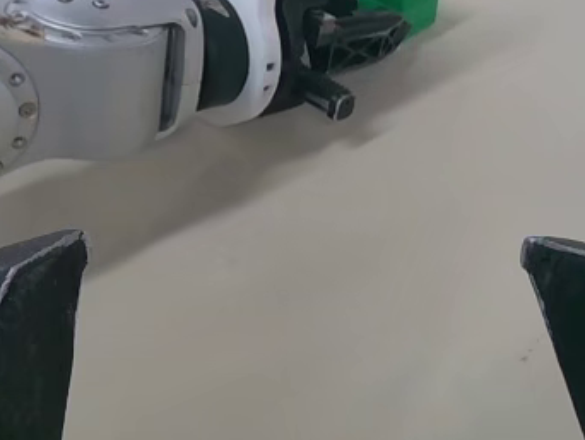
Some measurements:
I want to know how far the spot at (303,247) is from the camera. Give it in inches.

Close to 10.0 in.

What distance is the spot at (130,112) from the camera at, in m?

About 0.235 m.

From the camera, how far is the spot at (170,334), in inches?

Approximately 9.0 in.

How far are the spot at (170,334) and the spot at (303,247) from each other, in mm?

They're about 59 mm apart.

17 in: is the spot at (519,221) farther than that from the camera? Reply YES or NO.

NO

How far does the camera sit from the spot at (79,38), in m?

About 0.213 m.

